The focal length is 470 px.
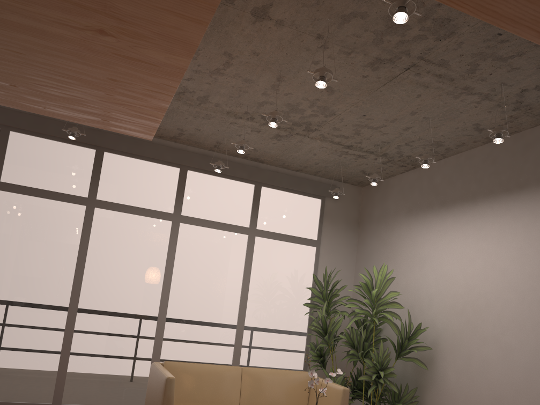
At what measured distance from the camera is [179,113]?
5.17 m

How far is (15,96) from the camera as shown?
3159 mm

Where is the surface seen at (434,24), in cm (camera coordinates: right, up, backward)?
(107, 114, -321)

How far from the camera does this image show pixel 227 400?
4.54m

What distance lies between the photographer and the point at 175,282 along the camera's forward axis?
580cm

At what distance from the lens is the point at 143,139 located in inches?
235

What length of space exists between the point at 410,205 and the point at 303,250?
1.55 meters

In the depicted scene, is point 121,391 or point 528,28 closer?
point 528,28

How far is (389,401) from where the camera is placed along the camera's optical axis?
17.2ft

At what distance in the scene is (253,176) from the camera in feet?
20.9

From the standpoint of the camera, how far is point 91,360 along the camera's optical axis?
5288 mm

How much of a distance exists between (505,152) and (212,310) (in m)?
3.75

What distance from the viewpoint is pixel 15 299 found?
5.12 meters

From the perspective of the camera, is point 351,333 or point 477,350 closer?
point 477,350

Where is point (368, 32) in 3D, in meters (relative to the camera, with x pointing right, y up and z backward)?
(0.68, 1.15, -3.38)

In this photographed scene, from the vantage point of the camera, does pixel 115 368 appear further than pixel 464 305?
Yes

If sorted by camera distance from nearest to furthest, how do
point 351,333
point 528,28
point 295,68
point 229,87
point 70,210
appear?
1. point 528,28
2. point 295,68
3. point 229,87
4. point 351,333
5. point 70,210

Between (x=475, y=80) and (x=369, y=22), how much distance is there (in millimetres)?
1113

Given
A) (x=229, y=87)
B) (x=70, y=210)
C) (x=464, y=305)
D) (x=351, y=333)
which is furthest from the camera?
(x=70, y=210)

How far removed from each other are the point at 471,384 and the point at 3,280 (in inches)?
197

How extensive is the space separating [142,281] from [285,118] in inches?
102

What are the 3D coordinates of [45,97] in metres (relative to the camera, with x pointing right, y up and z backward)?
(-1.44, 0.67, -3.11)

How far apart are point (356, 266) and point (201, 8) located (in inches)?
208
